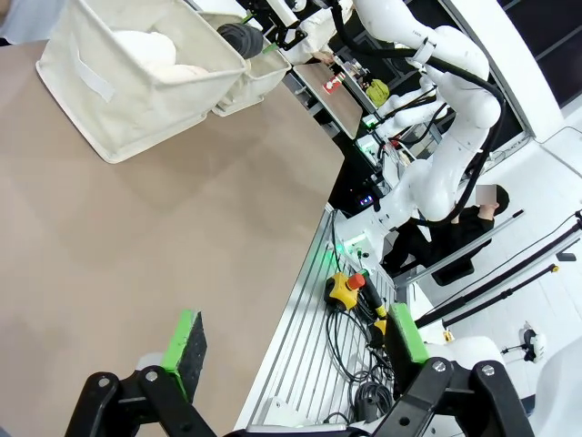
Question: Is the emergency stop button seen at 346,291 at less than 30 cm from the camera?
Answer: nope

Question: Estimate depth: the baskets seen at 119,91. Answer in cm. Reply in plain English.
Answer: The camera is 32.4 cm from the baskets seen at 119,91.

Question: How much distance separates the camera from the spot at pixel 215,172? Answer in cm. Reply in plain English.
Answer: I'd say 53.9 cm.

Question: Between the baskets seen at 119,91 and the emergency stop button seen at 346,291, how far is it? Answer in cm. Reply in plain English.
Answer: Close to 69.9 cm.

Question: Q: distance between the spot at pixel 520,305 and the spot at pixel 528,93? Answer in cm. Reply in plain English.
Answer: Roughly 281.0 cm.

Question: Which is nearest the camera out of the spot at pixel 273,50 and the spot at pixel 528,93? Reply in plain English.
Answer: I'd say the spot at pixel 273,50.

